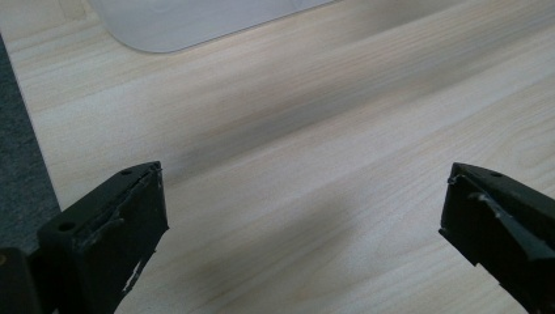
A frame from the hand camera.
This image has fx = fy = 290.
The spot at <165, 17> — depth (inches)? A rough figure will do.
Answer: 6
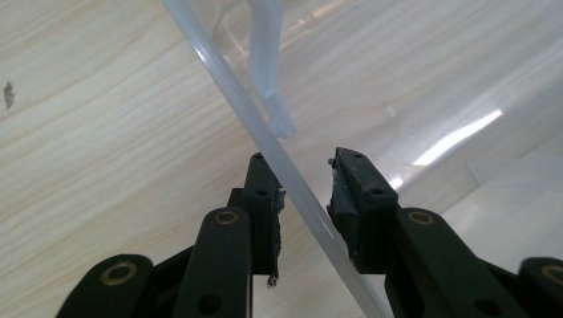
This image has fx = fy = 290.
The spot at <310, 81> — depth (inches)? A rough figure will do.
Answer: 7
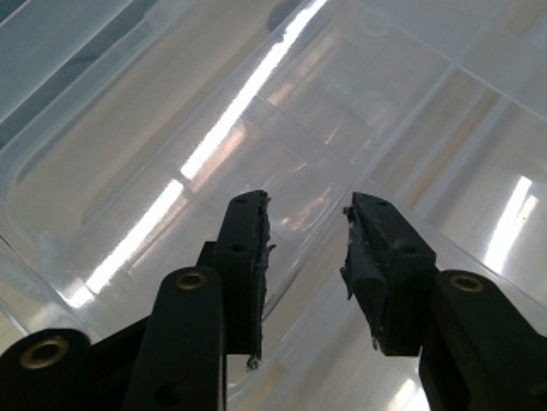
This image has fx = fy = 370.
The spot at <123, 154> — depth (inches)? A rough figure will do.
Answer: 11
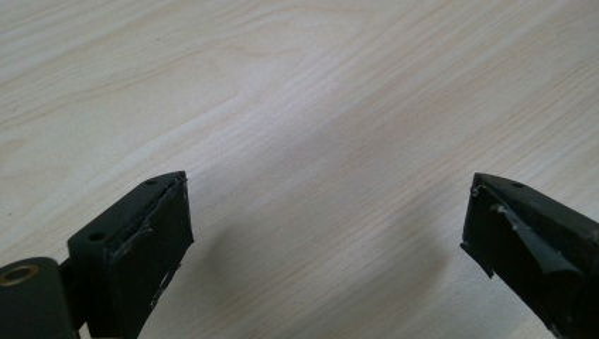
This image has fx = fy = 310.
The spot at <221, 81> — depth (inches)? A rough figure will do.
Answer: 5
